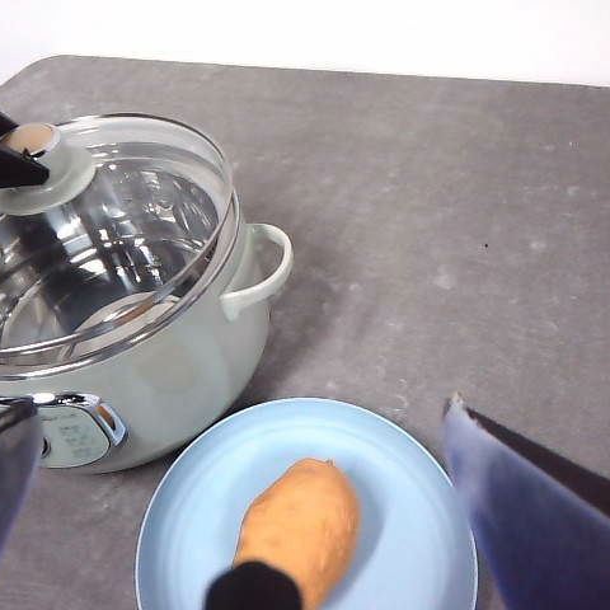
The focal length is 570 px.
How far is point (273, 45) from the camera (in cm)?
79.5
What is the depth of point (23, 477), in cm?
11.7
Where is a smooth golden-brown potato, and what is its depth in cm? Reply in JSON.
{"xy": [299, 528], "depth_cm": 31.4}
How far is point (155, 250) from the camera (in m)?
0.497
